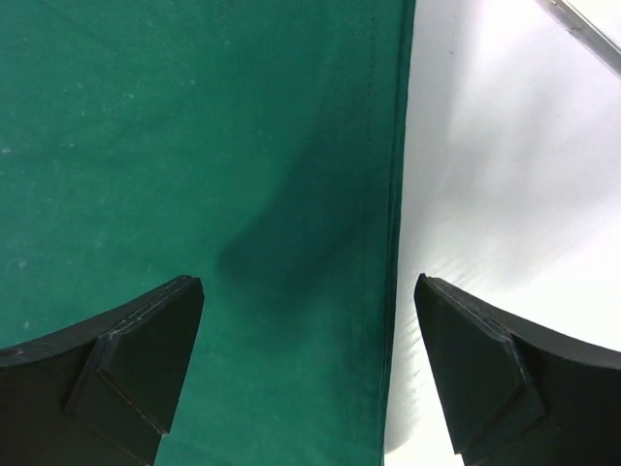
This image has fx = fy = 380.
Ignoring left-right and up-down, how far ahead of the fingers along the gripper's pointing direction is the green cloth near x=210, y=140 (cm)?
Approx. 6.3 cm.

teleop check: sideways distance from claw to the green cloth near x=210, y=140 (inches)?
It's 1.7 in left.

